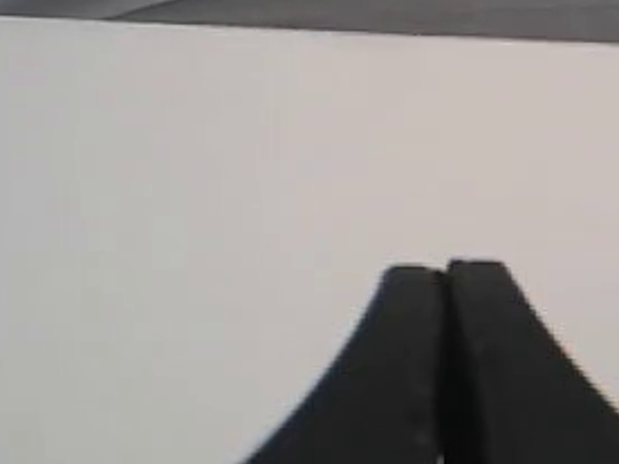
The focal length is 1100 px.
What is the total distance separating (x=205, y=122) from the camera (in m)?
0.594

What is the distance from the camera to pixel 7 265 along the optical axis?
49.2 cm

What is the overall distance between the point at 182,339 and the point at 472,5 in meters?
0.682

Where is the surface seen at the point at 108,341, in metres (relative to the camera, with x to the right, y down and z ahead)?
(-0.076, 0.041, 0.446)

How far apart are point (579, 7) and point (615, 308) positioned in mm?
654

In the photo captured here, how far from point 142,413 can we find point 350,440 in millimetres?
339

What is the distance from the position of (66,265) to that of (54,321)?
0.038 m

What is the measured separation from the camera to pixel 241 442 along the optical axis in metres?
0.398

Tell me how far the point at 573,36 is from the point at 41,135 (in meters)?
0.628

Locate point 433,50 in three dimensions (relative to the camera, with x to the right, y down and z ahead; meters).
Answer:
(0.075, -0.111, 0.665)

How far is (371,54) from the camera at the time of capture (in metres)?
0.661

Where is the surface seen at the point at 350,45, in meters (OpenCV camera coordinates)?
(0.025, -0.114, 0.671)

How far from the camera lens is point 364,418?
0.087 metres

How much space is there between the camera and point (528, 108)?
59.7cm

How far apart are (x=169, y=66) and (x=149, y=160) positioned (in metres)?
0.109

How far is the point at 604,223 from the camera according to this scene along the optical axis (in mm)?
501

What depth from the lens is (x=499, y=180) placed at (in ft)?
1.752

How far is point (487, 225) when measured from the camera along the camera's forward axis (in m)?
0.503
